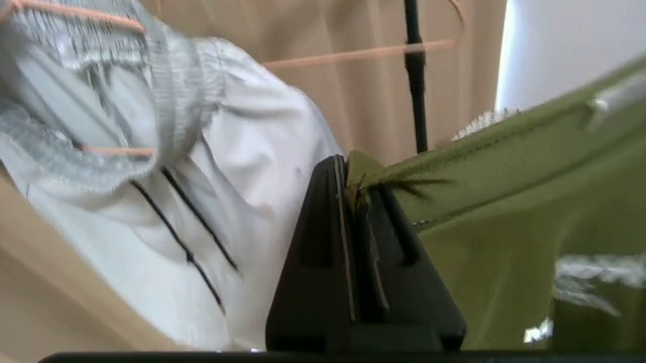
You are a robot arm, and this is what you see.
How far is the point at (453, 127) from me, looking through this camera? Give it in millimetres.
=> Roughly 1193 millimetres
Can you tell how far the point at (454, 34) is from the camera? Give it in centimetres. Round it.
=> Roughly 99 centimetres
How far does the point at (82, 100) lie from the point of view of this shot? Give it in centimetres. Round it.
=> Roughly 28 centimetres
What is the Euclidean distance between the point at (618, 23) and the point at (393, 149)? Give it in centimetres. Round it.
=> Roughly 80 centimetres
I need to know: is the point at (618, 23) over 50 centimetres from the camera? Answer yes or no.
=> Yes
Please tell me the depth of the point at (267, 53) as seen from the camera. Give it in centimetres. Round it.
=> Roughly 67 centimetres
